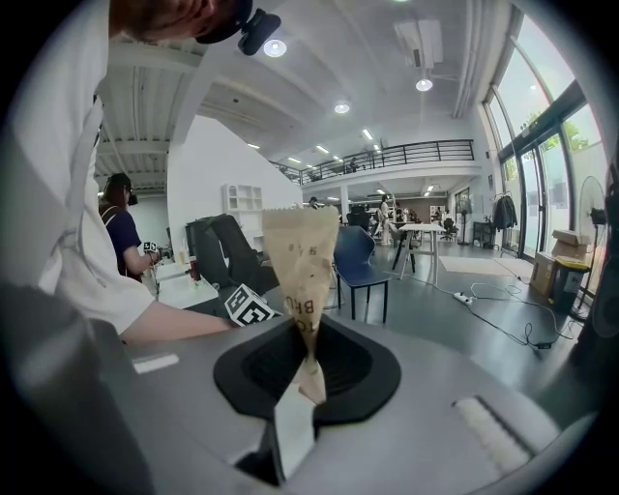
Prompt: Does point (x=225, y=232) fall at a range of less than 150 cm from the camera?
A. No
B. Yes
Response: B

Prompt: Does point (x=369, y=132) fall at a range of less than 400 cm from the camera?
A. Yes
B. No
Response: B

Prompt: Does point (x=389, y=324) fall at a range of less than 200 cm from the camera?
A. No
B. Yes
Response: B

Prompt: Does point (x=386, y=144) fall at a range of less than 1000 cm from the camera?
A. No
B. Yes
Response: B

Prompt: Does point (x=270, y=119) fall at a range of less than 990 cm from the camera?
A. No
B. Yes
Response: B

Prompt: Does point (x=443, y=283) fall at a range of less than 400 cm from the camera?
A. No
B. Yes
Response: B

